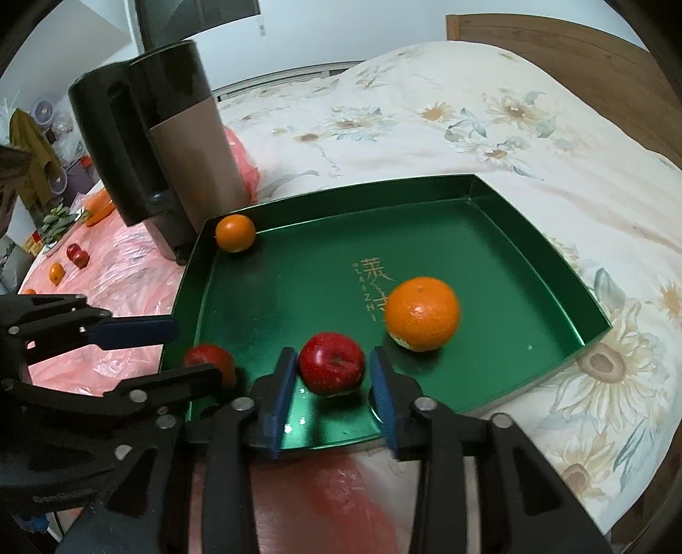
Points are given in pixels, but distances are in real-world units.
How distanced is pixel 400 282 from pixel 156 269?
0.865ft

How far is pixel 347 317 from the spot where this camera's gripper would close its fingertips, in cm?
5.2

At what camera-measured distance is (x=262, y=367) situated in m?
0.16

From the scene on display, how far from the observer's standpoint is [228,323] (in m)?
0.19

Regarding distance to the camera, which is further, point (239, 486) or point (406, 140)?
point (406, 140)

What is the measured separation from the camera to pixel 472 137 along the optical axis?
1.195 ft

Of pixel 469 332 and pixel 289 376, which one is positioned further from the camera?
pixel 469 332

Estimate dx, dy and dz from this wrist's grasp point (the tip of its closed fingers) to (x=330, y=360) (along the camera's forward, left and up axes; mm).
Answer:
(-20, 3, 5)

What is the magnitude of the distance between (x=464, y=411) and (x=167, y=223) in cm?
29.4

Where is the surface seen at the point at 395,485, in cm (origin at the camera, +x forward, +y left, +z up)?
(10.4, -3.2, -10.4)

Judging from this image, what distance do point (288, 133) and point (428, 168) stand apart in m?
0.31

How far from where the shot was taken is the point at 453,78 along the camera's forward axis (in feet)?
1.49

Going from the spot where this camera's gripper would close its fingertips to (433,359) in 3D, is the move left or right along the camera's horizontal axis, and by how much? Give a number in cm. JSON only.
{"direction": "right", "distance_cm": 6.0}

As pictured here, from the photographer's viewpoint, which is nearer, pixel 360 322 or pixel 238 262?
pixel 360 322

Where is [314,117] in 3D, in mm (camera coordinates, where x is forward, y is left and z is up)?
(522, 46, 393)

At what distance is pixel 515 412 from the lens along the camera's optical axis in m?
0.12

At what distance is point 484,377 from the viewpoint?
0.442 feet

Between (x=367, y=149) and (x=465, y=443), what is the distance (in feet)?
1.27

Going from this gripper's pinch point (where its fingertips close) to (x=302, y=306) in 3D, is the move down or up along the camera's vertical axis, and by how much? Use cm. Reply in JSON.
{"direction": "up", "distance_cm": 2.2}

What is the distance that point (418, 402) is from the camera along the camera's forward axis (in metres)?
0.08

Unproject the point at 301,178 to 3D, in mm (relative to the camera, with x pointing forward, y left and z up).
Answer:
(318, 42, 139)

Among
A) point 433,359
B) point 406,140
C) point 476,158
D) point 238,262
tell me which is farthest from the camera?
point 406,140

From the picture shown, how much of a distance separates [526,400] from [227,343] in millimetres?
205

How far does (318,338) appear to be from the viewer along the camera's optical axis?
0.12 m

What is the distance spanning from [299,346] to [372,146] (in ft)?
1.10

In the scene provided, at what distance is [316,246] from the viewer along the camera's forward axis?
9.15 inches

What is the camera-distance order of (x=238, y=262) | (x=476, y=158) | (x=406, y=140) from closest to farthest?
(x=238, y=262) → (x=476, y=158) → (x=406, y=140)
